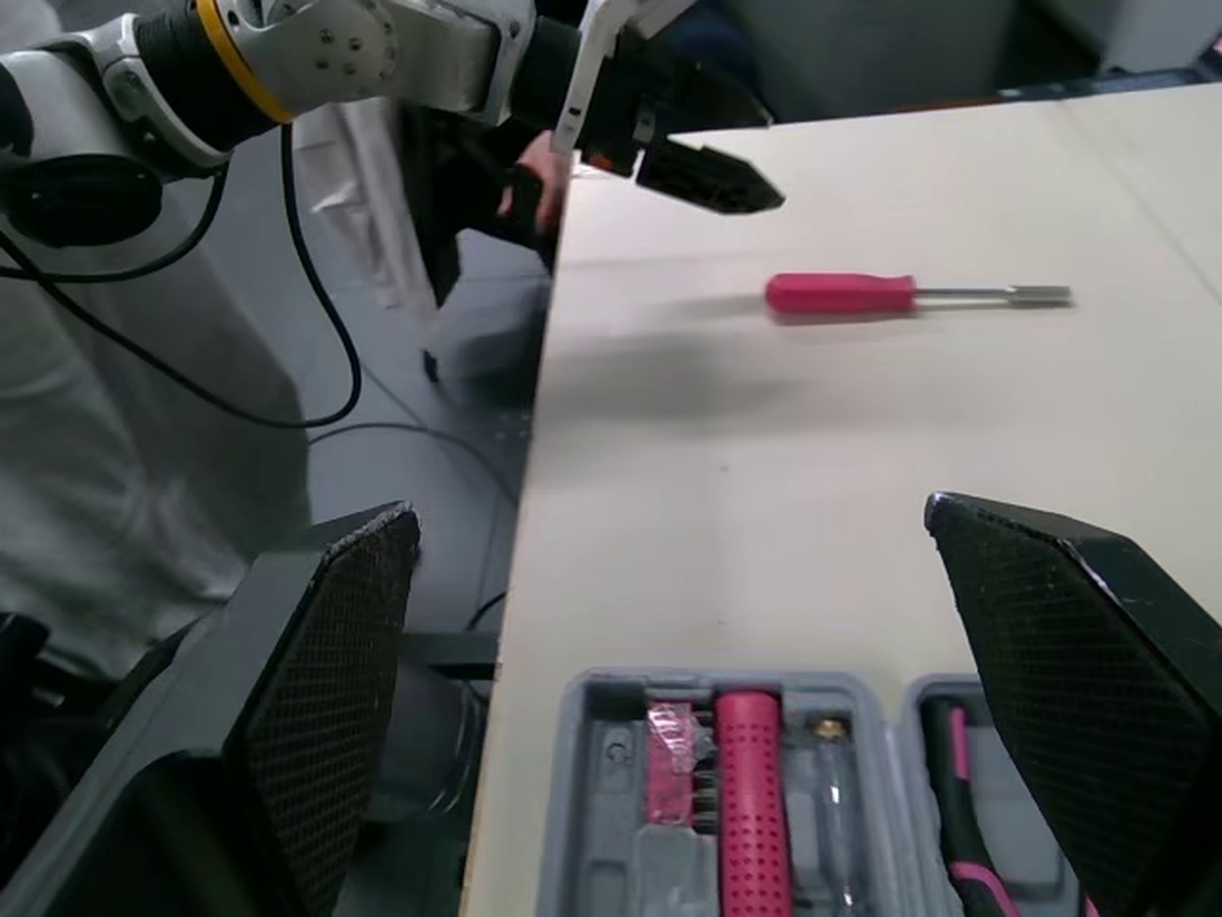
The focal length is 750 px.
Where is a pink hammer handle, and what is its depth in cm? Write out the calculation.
Position in the image: (795, 295)
Opposite edges: (766, 294), (913, 294)
Size in pixels = 913 - 766 = 147 px
Physical size ~ 8.5 cm
Depth = focal length * physical size / size in pixels = 750 * 8.5 / 147 = 43.4 cm
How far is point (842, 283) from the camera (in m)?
0.439
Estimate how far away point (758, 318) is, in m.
0.459
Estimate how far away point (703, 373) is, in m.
0.433
